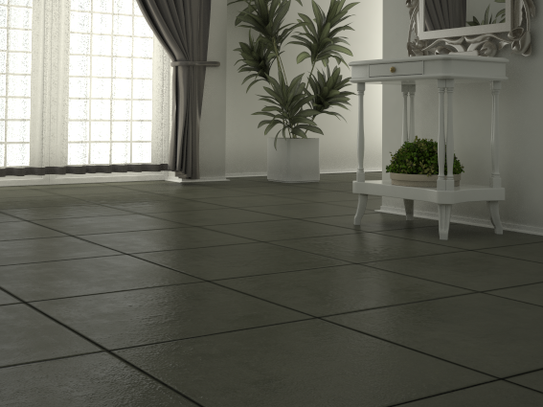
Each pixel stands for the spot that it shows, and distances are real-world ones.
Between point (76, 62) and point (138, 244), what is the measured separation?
3018 millimetres

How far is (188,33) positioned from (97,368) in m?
4.85

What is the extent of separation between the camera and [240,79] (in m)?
7.35

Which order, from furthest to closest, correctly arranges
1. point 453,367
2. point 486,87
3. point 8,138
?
point 8,138 > point 486,87 > point 453,367

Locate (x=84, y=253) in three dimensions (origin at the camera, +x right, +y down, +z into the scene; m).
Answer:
(-0.71, 0.19, 3.29)

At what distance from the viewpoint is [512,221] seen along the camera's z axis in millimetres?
4032

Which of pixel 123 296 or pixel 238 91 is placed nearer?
pixel 123 296

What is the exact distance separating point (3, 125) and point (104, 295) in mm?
3665

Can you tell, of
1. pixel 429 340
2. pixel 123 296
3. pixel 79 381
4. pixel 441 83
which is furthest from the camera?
pixel 441 83

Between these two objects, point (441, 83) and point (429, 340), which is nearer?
point (429, 340)

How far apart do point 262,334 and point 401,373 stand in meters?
0.42

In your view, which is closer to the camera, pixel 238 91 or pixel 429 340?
pixel 429 340

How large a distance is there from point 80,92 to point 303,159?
1846 mm

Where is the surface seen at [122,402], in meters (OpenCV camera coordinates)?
(-0.27, 0.36, 1.62)

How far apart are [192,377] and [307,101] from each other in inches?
197

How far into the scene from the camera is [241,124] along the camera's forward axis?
7405 mm

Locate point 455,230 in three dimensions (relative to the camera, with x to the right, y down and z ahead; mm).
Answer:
(865, 124, 4023)

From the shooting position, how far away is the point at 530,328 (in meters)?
2.18

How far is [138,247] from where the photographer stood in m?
3.44

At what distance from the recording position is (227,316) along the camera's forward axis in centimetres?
229

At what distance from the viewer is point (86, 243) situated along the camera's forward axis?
3.53 m

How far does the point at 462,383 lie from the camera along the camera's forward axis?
174cm

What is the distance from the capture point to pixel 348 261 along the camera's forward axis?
314 centimetres
